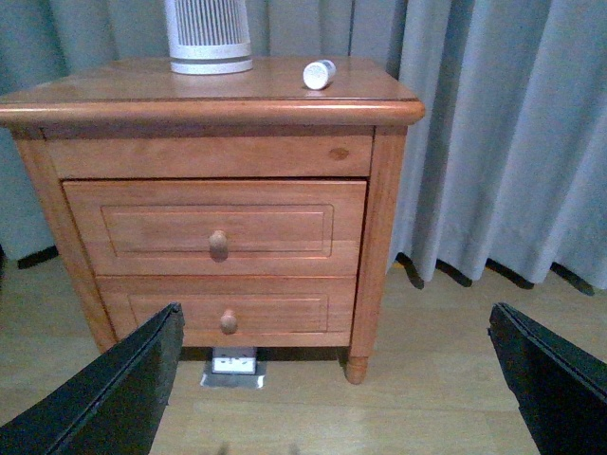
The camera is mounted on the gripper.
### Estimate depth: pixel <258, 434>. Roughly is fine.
62 cm.

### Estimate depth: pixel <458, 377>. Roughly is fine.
72 cm.

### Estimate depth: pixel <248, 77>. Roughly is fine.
54 cm.

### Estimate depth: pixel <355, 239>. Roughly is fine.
51 cm.

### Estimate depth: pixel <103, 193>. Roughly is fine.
48 cm.

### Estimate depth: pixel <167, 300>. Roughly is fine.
57 cm.

